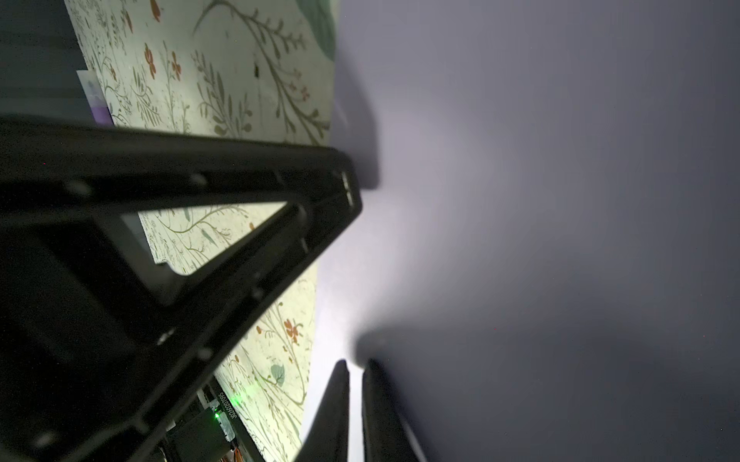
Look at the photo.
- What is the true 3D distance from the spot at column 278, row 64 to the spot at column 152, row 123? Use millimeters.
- Approximately 182 mm.
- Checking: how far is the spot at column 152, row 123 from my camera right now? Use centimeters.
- Approximately 20.1 cm.
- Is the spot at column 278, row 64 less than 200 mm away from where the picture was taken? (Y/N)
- Y.
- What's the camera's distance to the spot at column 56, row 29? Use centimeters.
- Approximately 33.3 cm.
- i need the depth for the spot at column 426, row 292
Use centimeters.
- Approximately 6.9 cm.
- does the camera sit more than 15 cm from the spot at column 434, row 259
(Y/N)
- N.
